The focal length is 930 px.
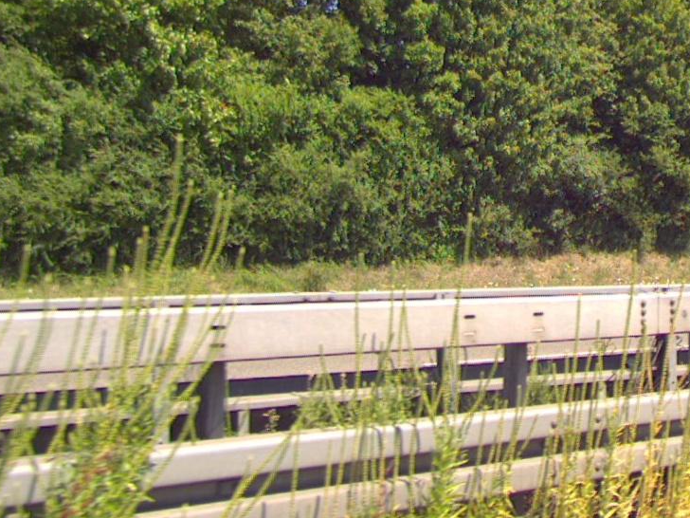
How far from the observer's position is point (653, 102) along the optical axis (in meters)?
30.8

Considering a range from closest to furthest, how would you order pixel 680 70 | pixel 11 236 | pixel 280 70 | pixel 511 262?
pixel 11 236 < pixel 280 70 < pixel 511 262 < pixel 680 70

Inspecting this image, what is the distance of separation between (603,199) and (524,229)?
443 centimetres

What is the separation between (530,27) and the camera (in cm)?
2922

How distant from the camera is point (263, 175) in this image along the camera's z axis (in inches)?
1056

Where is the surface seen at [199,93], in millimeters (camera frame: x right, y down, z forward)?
(-3751, -4255, 25946)

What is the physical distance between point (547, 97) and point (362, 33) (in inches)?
249

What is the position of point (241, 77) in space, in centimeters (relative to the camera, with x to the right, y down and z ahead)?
(-282, -496, 2739)

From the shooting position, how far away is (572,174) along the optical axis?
30.1 meters

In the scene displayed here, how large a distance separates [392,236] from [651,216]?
10.0 metres

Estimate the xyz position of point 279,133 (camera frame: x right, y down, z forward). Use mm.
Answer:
(-1825, -3546, 28173)

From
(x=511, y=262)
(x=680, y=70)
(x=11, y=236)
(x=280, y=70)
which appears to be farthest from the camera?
(x=680, y=70)

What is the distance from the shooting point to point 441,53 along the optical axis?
28891mm

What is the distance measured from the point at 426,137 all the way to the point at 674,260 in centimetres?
1003

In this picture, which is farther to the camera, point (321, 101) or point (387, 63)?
point (387, 63)

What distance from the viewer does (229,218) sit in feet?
86.8

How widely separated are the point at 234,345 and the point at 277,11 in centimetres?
2750

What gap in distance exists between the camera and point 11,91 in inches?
927

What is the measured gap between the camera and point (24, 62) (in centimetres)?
2429

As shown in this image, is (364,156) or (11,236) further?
(364,156)

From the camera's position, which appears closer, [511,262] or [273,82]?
[273,82]

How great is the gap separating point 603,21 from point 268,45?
1263 cm

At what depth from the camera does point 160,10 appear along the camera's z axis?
28859 mm
